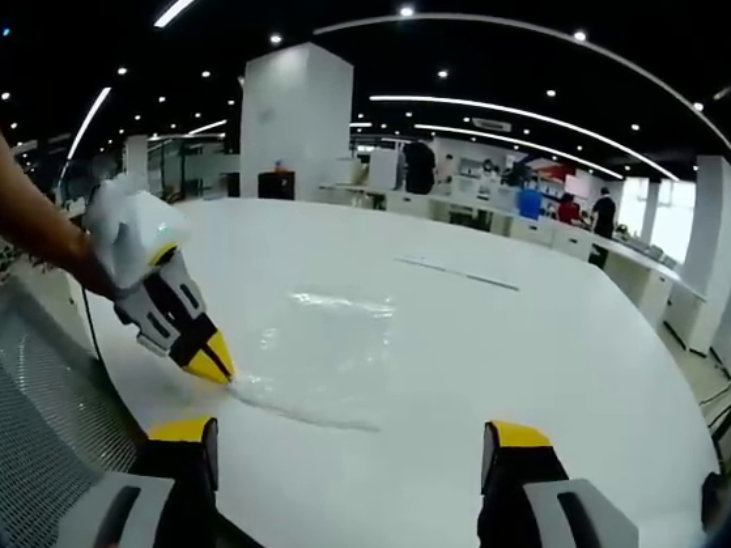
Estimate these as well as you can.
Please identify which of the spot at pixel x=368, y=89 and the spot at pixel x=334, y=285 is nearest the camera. the spot at pixel x=334, y=285
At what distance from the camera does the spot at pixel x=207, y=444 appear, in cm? roughly 6.8 centimetres
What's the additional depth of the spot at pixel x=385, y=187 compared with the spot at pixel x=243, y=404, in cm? roughly 208.7 centimetres
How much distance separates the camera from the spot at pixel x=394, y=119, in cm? roughly 470.8 centimetres
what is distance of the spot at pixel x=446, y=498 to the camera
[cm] roughly 14.9 centimetres
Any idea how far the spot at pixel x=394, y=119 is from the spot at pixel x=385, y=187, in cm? roughly 329.8 centimetres
